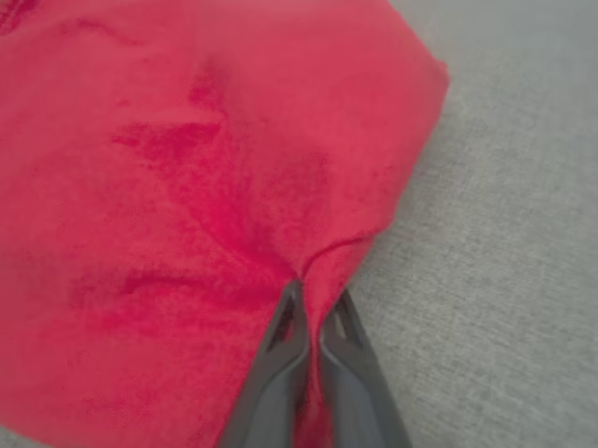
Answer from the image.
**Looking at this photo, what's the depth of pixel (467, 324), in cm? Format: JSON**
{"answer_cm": 10.3}

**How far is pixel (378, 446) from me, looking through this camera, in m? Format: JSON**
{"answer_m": 0.057}

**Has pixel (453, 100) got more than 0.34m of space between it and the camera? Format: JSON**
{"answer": false}

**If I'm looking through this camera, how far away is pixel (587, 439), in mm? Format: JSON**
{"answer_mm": 88}

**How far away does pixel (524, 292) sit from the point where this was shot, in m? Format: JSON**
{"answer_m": 0.105}

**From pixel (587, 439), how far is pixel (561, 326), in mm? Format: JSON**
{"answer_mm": 26}

